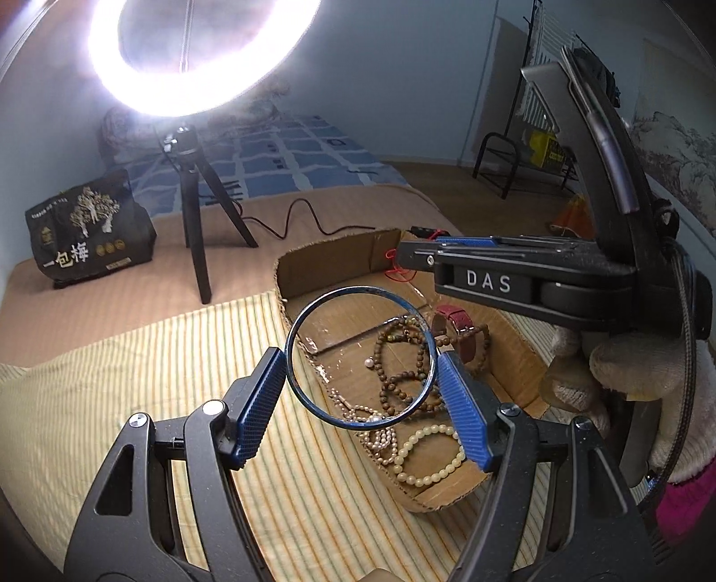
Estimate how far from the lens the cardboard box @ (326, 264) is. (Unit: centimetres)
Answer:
Depth: 30.6 centimetres.
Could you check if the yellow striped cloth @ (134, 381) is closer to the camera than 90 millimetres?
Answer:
No
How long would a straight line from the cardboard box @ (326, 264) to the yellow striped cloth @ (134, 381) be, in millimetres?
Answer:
Around 252 millimetres, point to point.
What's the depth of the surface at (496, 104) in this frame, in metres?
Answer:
1.585 metres.
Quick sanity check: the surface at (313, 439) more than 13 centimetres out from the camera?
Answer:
Yes
